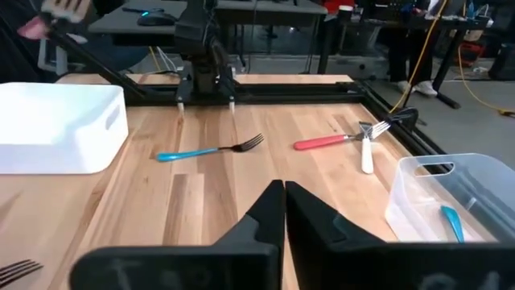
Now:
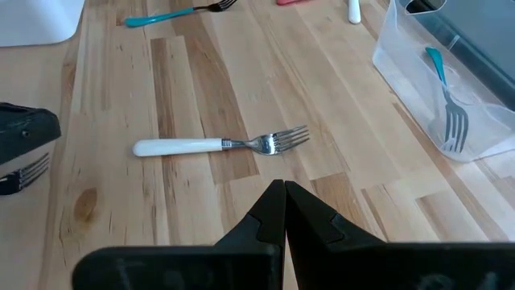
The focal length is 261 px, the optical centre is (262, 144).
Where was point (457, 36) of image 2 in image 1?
[473, 199]
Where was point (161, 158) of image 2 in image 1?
out of view
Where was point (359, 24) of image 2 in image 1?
[372, 174]
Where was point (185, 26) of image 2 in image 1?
[207, 163]
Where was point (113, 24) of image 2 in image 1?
[147, 157]
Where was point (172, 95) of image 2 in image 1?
[179, 234]
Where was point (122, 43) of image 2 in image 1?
[149, 174]
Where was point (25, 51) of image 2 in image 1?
[67, 175]
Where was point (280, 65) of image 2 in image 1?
hidden
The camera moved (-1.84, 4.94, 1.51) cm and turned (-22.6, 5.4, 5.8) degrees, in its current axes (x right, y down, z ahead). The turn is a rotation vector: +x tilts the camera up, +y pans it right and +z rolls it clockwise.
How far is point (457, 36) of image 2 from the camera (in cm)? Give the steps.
In image 1: (473, 199)
Lens distortion: small
Without the rotation = (473, 199) rotated by (22.6, -5.4, -5.8) degrees = (436, 75)
Parallax in y = 75 - 36 = 39 px
Pixels from centre = 75 - 144 = -69 px
Depth = (focal length · move down - pixels from centre · move ahead) / parallax = (261 · 4.94 - (-69) · 1.51) / 39 = (1289.34 - (-104.19)) / 39 = 1393.53 / 39 = 35.7 cm
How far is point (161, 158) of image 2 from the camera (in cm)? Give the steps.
In image 1: out of view, so can't triangulate
Depth ≈ 25.2 cm
